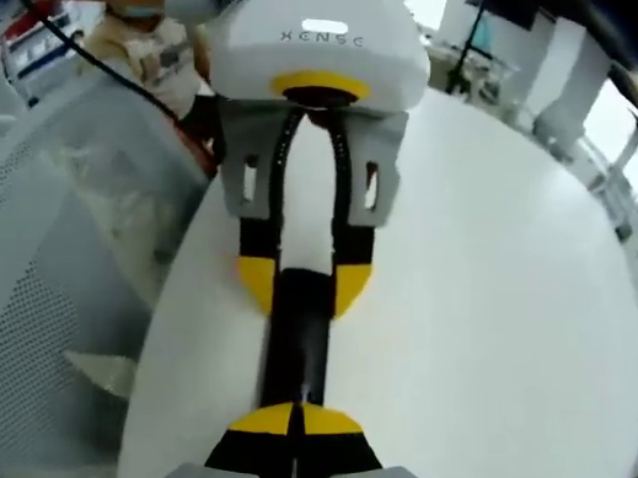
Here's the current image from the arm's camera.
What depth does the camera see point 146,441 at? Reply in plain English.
Along the camera's viewing axis, point 146,441 is 4.1 inches out.

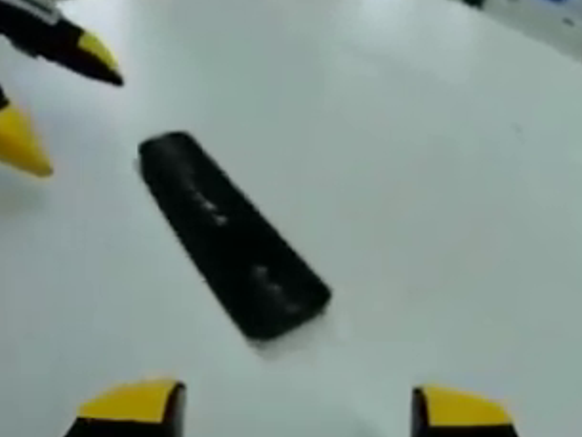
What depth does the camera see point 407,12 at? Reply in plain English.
Along the camera's viewing axis, point 407,12 is 25.0 inches out.

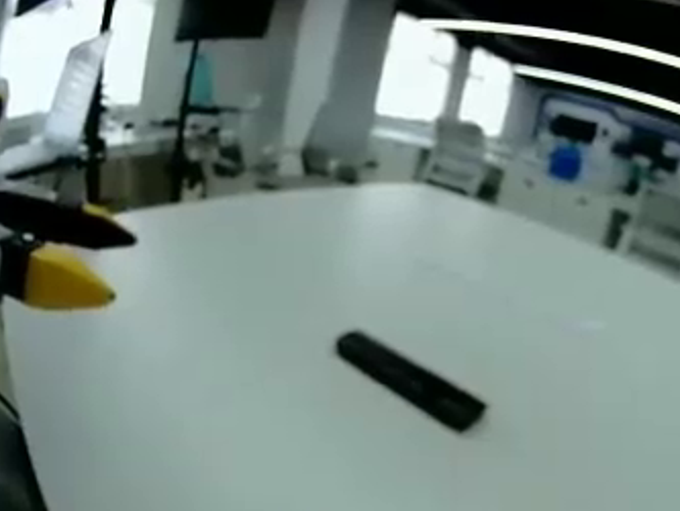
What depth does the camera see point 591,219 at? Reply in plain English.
Along the camera's viewing axis, point 591,219 is 92.3 inches out.

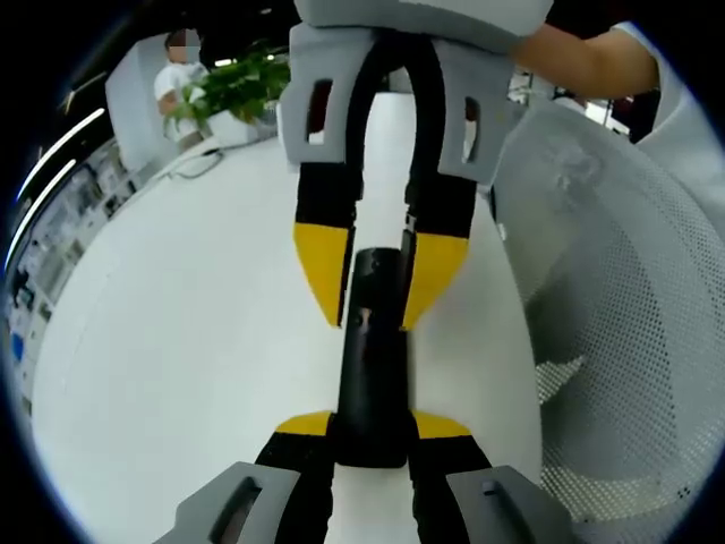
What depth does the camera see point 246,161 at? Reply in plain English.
Along the camera's viewing axis, point 246,161 is 16.0 inches out.

